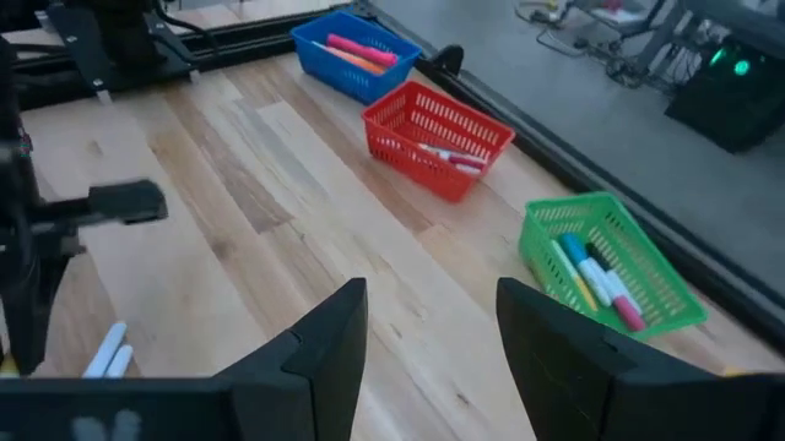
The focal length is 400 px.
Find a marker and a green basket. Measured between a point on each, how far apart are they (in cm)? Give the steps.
Marker: at (570, 244), depth ≈ 43.0 cm
Green basket: at (590, 214), depth ≈ 43.5 cm
Offset across the image ≈ 4.0 cm
Depth offset = 43.5 - 43.0 = 0.5 cm
Total distance = sqrt(offset across the image^2 + depth offset^2) = sqrt(4.0^2 + 0.5^2) = 4.0 cm
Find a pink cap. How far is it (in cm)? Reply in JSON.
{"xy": [631, 317], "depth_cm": 38.0}
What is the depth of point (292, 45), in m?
0.605
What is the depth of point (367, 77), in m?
0.517
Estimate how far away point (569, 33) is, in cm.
300.6
